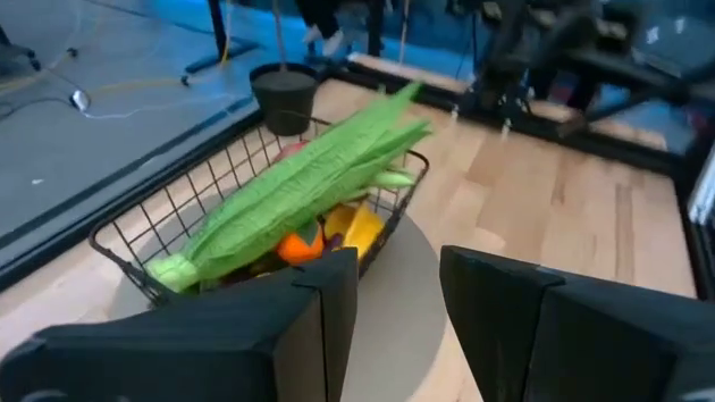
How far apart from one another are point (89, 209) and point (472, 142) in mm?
643

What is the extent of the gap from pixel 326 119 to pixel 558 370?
0.71 metres

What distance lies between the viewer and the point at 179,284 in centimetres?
29.9

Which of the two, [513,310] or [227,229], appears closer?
[513,310]

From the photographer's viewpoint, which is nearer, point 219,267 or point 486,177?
point 219,267

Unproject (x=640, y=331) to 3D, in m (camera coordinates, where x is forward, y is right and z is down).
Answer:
(0.044, 0.035, 0.016)

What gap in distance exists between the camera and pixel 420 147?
693 mm

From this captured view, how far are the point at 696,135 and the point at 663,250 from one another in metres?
0.26

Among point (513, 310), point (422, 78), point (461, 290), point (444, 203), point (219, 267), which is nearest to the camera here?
point (513, 310)

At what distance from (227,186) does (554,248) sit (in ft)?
1.62

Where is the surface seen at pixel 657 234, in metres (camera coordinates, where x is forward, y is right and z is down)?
(0.562, 0.469, 0.052)

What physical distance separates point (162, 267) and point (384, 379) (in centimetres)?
23.6

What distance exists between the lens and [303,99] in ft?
2.11

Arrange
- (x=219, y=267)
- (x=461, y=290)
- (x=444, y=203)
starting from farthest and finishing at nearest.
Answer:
(x=444, y=203) > (x=219, y=267) > (x=461, y=290)

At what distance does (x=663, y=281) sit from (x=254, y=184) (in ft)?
1.81

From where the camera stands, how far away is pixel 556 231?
551mm

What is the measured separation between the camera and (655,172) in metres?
0.68

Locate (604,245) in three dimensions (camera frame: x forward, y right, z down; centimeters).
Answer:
(53.3, 36.5, 6.6)

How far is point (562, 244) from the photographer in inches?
21.00

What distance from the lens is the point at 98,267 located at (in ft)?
1.43

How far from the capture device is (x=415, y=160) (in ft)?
2.17

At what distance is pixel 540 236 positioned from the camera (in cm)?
54.3
